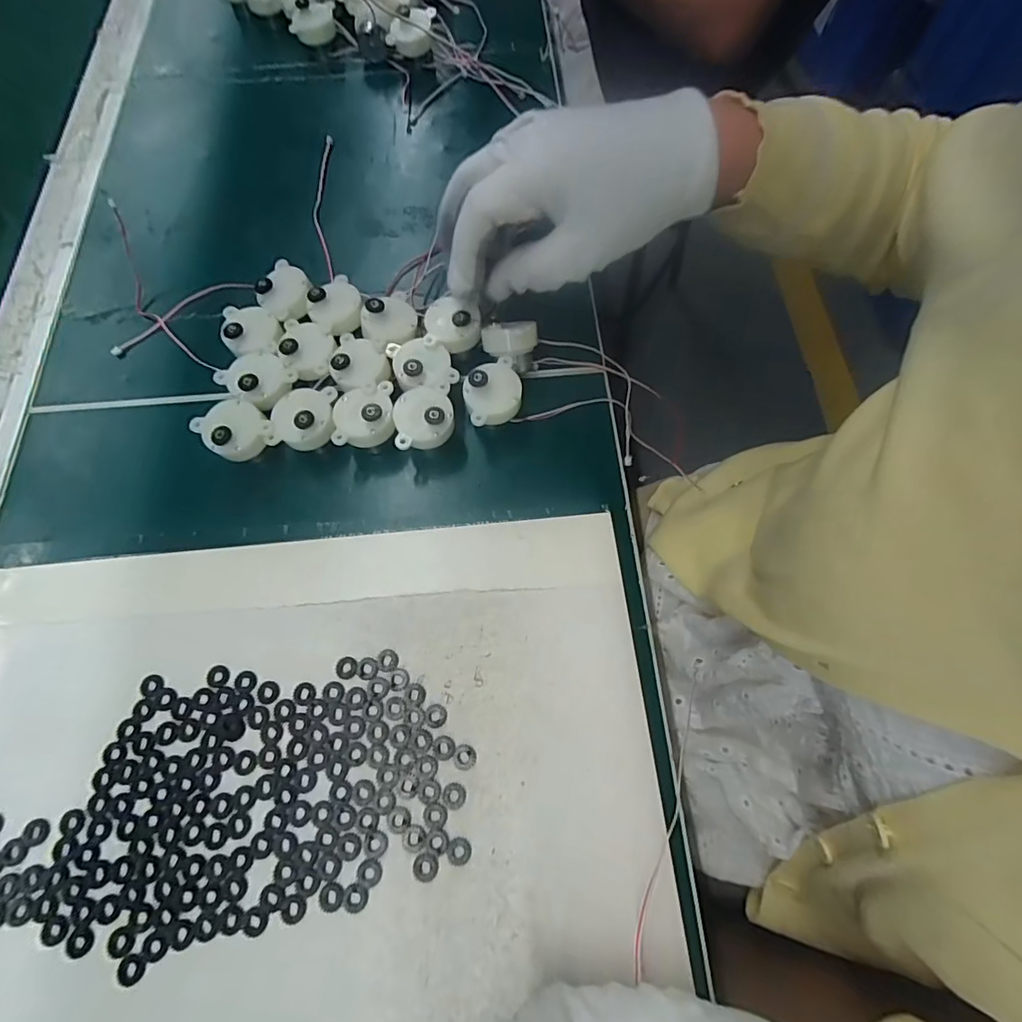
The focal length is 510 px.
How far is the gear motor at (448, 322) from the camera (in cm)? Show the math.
Opposite edges: (453, 297), (453, 354)
True span ≈ 3.3 cm
Span in the image = 354 − 297 = 57 px
Distance = focal length × true span / span in the image = 510 × 3.3 / 57 = 29.5 cm
